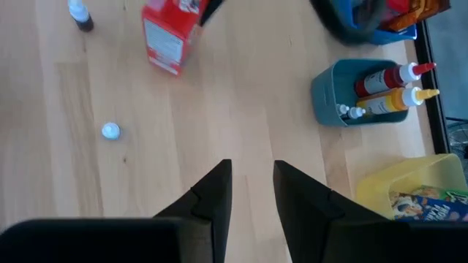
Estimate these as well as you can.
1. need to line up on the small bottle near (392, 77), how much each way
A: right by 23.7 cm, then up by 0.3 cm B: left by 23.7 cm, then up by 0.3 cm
A
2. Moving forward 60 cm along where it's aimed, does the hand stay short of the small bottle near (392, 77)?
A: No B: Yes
A
